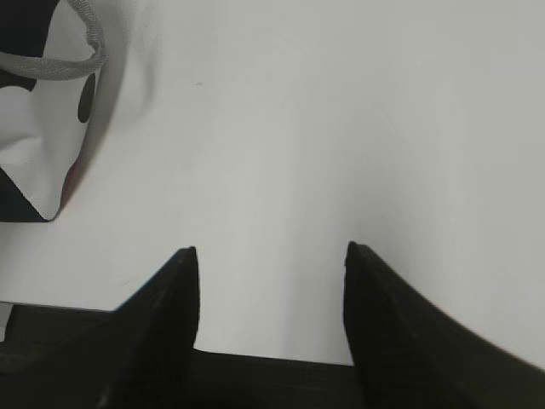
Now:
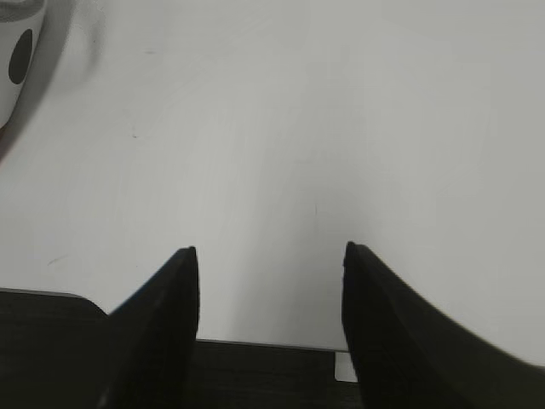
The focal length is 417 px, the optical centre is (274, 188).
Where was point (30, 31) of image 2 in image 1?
[93, 74]
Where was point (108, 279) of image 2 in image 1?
hidden
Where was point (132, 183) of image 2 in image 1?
[188, 211]
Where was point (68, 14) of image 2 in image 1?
[124, 49]
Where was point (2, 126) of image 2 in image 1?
[74, 162]
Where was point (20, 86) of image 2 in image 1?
[86, 124]
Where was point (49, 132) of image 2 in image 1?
[114, 164]
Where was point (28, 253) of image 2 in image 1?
[101, 277]
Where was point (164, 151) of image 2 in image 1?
[216, 179]
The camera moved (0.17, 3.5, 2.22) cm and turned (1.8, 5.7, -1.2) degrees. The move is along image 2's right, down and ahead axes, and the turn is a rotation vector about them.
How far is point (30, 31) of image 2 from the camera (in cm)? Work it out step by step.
Match in image 1: (93, 74)
Lens distortion: small
Without the rotation = (93, 74) rotated by (-1.8, -5.7, 1.2) degrees = (46, 78)
Parallax in y = 78 - 31 = 47 px
Pixels from centre = 78 - 188 = -110 px
Depth = (focal length · move down - pixels from centre · move ahead) / parallax = (417 · 3.5 - (-110) · 2.22) / 47 = (1459.5 - (-244.2)) / 47 = 1703.7 / 47 = 36.2 cm
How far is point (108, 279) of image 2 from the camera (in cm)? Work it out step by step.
Match in image 1: hidden, so can't triangulate
Depth by eye ≈ 31.6 cm
